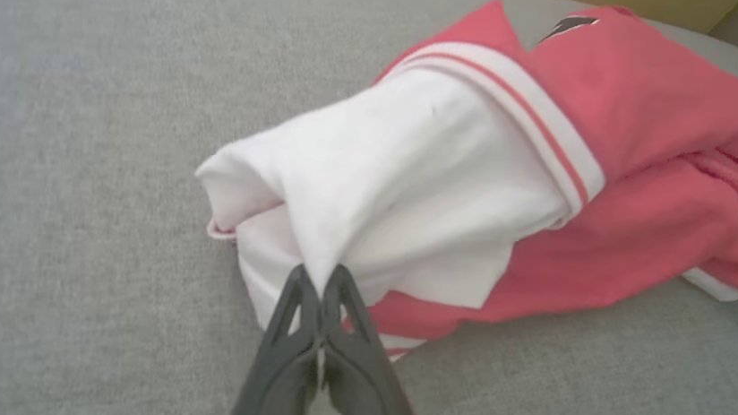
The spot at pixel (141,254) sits 13.8cm from the camera.
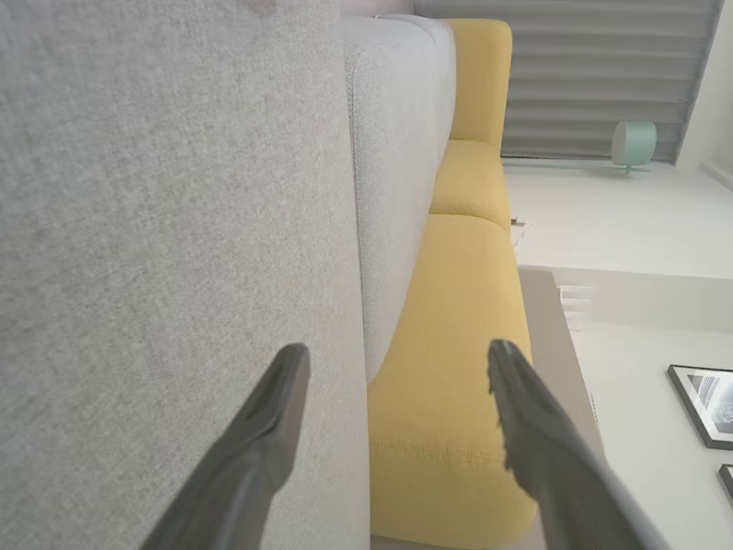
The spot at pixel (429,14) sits 340.5cm from the camera.
